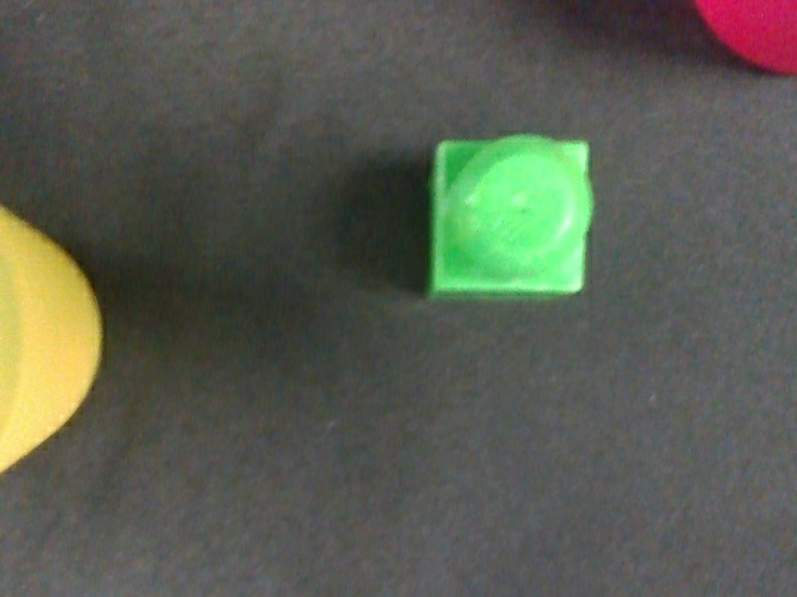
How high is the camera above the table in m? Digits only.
0.225
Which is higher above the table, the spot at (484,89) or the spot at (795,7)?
spot at (795,7)
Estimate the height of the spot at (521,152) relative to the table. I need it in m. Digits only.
0.058
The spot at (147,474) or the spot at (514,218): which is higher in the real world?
spot at (514,218)
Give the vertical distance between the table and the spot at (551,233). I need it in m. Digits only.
0.057
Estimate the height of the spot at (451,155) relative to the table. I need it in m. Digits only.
0.038
